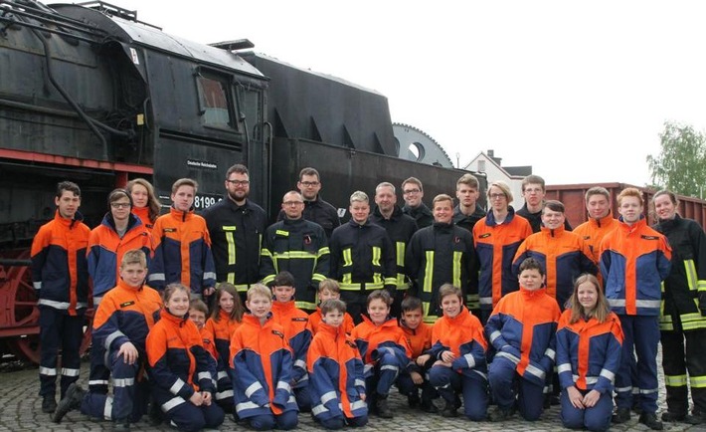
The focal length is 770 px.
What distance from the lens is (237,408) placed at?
534cm

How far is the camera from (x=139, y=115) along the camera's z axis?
758 centimetres

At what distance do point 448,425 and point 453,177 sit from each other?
6.80m

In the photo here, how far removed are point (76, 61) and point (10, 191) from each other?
4.93ft

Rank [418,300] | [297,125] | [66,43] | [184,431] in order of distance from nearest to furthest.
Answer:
[184,431]
[418,300]
[66,43]
[297,125]

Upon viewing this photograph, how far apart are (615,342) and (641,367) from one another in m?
0.34

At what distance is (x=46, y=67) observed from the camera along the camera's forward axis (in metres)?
7.29

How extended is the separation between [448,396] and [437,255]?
1.19 meters

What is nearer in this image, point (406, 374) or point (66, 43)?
point (406, 374)

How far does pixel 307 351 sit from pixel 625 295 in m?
2.39

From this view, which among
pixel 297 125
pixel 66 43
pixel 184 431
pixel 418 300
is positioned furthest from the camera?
pixel 297 125

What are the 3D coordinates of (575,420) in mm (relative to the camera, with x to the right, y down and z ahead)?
(1568, 1442, 5430)

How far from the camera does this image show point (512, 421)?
5.74 meters

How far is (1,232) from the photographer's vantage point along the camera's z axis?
22.9ft

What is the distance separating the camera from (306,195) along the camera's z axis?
6.90 metres

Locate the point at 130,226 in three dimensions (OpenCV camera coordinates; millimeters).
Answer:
(-1664, 78, 5762)

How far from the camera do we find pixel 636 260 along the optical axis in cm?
563

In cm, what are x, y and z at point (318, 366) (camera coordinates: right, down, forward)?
(-25, 110, 562)

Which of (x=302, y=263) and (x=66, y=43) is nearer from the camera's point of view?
(x=302, y=263)

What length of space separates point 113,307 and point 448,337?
8.22 ft

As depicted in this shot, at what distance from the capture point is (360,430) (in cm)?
539

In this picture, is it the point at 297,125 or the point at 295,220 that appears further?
the point at 297,125

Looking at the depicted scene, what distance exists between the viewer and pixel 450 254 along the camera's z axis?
21.1ft
